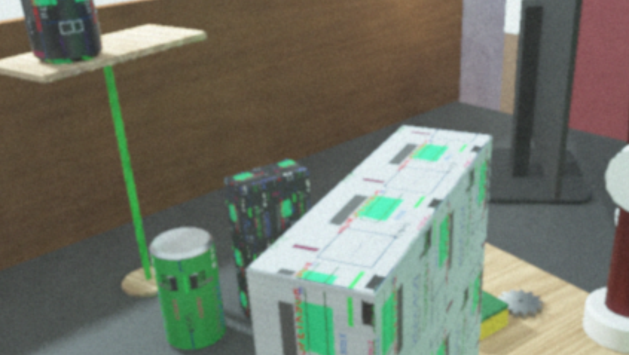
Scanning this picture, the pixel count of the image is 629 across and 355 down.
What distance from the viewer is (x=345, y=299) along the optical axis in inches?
11.02

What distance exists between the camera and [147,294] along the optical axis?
877 mm

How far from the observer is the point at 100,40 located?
74.2cm

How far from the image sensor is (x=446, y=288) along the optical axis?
379 millimetres

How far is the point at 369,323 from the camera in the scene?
27.9cm

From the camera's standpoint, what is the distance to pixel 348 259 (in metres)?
0.299

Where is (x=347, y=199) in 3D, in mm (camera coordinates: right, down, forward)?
(17, 11, 355)

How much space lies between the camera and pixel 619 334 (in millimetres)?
705

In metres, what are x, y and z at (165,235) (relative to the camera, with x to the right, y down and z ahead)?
(-0.158, 0.063, 0.763)

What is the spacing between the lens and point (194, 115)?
1.108 m

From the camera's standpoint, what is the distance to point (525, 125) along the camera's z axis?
1.093 m

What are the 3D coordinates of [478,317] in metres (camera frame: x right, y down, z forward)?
(0.112, 0.096, 0.472)
